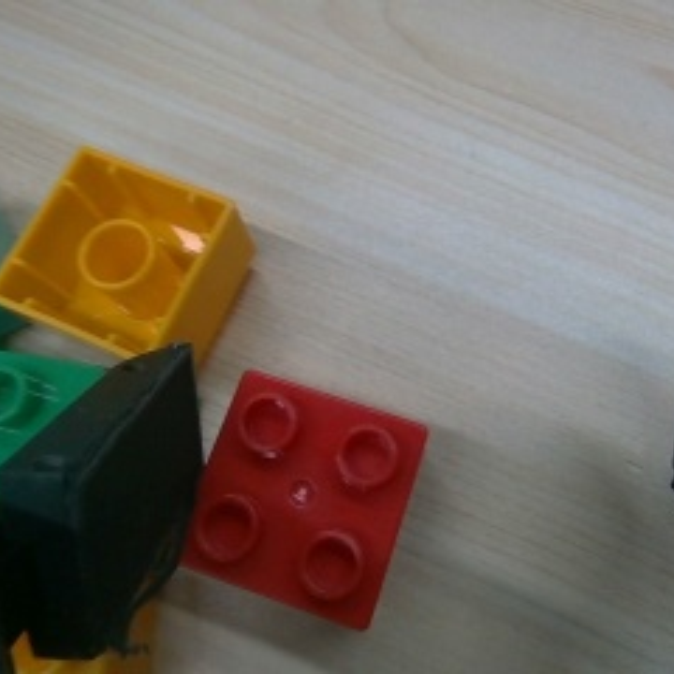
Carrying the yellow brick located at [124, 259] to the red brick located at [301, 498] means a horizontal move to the right in the frame.
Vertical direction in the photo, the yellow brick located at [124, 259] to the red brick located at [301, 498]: down.
